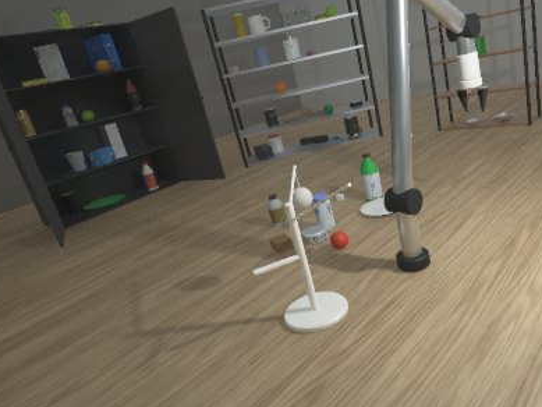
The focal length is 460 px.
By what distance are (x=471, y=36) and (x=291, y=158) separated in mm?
1680

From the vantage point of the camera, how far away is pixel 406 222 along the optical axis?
3.604ft

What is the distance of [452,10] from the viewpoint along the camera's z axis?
113.8cm

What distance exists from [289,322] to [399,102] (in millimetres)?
571

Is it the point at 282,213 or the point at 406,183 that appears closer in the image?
the point at 406,183

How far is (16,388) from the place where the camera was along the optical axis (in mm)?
1139

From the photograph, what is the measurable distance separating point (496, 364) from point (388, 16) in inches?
30.55

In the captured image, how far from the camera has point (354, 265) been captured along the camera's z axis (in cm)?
124.9

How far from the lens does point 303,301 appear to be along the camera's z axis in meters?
1.11

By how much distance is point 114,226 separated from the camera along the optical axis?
230.8 centimetres

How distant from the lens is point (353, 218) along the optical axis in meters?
1.59

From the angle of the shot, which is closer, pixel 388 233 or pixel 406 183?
pixel 406 183

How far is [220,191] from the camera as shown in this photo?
2449mm

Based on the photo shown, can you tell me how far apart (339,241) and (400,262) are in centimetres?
24.8

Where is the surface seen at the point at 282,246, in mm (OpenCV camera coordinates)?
(39, 137, 1466)

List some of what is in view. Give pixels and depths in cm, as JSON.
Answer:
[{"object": "bottle", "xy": [371, 179], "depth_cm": 166.2}]

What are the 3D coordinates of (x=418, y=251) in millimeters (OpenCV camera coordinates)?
(377, 123, 1123)

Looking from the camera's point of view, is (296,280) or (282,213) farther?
(282,213)
